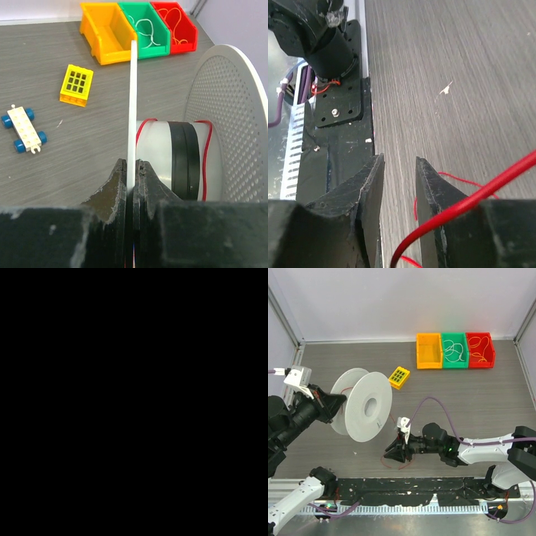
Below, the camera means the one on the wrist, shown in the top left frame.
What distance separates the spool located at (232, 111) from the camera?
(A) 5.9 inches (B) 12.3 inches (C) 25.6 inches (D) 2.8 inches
(A) 5.9 inches
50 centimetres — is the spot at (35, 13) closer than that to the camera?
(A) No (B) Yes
(A) No
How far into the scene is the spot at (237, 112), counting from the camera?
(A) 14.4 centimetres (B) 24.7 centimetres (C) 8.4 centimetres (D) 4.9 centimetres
(A) 14.4 centimetres
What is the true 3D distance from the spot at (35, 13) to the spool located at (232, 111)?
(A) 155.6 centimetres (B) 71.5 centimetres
(B) 71.5 centimetres
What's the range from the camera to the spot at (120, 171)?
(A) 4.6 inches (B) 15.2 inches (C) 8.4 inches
(A) 4.6 inches
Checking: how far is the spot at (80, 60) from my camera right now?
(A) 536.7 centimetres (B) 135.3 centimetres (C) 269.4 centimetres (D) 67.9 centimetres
(D) 67.9 centimetres
